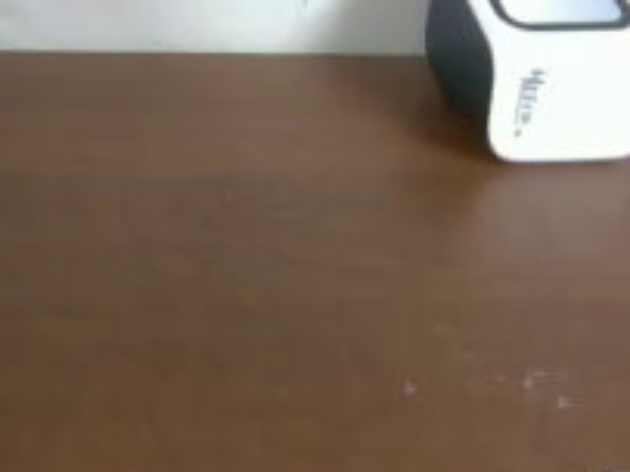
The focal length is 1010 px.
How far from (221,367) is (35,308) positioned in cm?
8.0

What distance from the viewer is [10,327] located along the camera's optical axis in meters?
0.383

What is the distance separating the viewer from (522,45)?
1.720 ft

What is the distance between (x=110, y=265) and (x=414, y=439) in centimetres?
14.5

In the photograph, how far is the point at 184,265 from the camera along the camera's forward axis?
43.5 cm

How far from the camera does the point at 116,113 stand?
546 millimetres

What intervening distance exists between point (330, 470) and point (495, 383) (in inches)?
3.24

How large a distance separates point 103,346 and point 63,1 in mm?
293

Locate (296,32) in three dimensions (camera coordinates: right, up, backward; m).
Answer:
(-0.013, 0.127, -0.639)

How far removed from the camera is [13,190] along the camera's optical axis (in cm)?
46.5

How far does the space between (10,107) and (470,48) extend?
0.814 feet

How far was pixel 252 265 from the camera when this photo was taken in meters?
0.442

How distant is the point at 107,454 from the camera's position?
0.336 metres

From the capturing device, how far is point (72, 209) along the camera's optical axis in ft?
1.504

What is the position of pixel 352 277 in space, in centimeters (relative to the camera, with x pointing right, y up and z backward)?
(1.4, -1.7, -44.3)

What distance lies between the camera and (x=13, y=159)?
1.608 ft

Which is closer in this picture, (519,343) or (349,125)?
(519,343)

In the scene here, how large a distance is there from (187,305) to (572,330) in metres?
0.152

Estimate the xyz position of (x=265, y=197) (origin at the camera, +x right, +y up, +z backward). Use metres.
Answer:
(-0.025, 0.019, -0.491)
